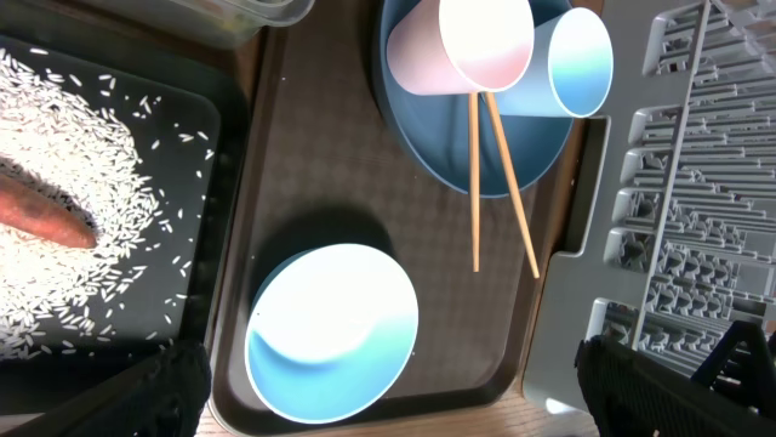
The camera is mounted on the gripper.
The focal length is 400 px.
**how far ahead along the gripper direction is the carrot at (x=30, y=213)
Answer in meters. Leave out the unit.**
0.101

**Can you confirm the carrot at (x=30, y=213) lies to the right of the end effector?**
no

